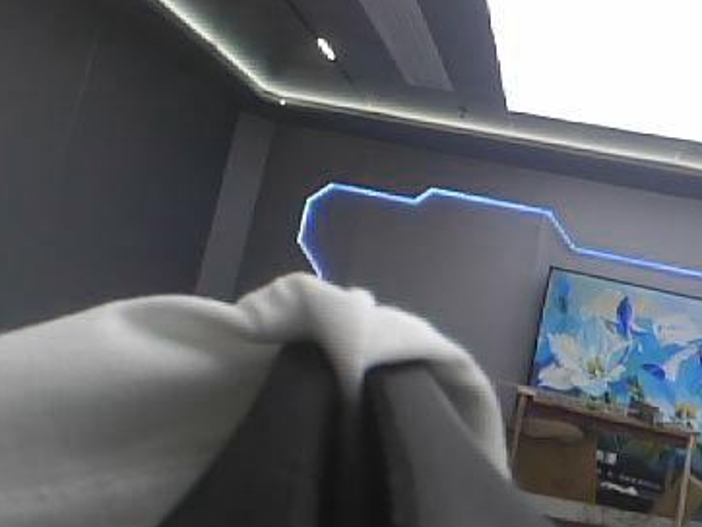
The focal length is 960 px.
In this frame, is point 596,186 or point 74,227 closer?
point 74,227

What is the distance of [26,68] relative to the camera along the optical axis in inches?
159.03

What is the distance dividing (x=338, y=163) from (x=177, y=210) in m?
1.284

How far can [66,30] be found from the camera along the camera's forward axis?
4.313 metres

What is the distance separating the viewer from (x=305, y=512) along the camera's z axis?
8.3 cm

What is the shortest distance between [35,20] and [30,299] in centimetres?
130.1

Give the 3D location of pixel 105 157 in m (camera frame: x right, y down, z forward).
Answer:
(-1.265, -0.543, 4.889)

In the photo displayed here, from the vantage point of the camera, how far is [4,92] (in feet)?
12.903

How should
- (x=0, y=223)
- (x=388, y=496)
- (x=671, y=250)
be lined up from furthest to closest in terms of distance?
(x=671, y=250), (x=0, y=223), (x=388, y=496)

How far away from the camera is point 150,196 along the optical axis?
5458 millimetres

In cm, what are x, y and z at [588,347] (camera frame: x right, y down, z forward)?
(144.3, 50.4, 597.5)

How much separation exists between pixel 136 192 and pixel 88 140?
2.147 ft

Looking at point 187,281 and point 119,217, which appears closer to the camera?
point 119,217

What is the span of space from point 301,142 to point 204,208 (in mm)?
880

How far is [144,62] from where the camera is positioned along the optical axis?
506.1 centimetres

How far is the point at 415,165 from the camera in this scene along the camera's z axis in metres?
6.486

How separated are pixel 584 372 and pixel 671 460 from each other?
0.695 metres

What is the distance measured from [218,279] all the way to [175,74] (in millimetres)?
1633

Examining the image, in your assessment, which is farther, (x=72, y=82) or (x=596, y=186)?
(x=596, y=186)

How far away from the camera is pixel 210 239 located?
654.9 cm

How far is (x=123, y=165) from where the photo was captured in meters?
5.064

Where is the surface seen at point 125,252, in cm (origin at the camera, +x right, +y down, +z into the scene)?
(-125.2, -6.0, 531.2)

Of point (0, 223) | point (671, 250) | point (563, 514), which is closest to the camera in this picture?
point (0, 223)
